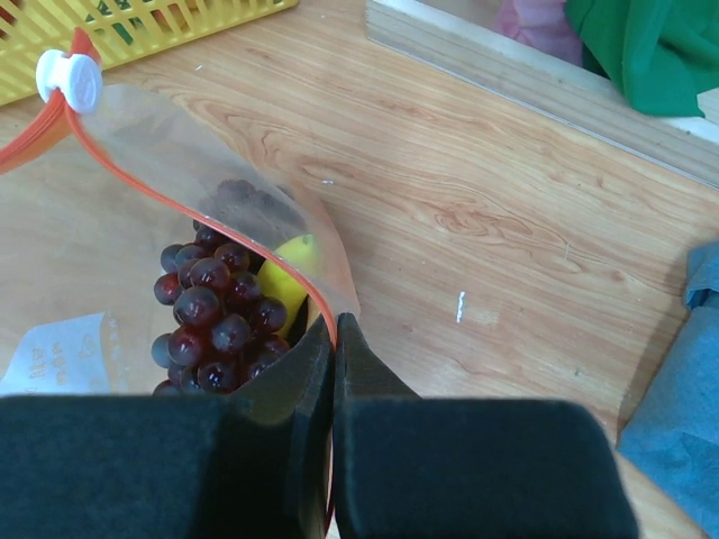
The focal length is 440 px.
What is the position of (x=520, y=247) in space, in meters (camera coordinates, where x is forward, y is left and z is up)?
(0.370, -0.140, 0.016)

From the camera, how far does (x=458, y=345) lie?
0.359m

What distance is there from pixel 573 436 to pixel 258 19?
0.461 metres

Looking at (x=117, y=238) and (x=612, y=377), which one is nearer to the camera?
(x=612, y=377)

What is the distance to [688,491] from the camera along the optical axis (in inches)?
12.63

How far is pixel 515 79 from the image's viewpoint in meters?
0.362

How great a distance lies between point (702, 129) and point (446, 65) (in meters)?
0.206

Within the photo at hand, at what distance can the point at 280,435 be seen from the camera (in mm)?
43

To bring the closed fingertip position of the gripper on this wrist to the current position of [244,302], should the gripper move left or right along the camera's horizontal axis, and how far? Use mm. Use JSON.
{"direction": "left", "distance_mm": 51}

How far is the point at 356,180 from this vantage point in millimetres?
382

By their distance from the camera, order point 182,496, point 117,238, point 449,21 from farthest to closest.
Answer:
point 117,238, point 449,21, point 182,496

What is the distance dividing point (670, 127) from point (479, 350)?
22.7cm

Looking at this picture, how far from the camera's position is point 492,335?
360 mm

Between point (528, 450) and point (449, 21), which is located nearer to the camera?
point (528, 450)

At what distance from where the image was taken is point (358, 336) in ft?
0.389

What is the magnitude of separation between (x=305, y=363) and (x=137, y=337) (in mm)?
324

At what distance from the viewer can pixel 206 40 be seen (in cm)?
40.6

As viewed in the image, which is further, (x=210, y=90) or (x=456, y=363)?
(x=210, y=90)

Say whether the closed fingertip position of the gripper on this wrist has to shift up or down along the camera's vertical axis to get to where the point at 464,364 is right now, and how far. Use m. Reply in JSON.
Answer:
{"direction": "down", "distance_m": 0.060}

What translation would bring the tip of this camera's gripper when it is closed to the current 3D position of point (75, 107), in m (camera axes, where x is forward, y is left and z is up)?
(-0.030, 0.071, 0.063)

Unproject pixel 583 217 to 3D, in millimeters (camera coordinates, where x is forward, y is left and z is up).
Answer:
(373, -196, 42)

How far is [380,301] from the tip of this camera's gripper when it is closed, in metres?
0.219

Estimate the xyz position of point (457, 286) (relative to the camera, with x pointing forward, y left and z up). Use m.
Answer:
(0.366, -0.085, -0.017)

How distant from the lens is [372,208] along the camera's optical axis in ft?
1.241

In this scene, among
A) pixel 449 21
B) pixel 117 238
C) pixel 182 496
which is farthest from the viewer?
pixel 117 238
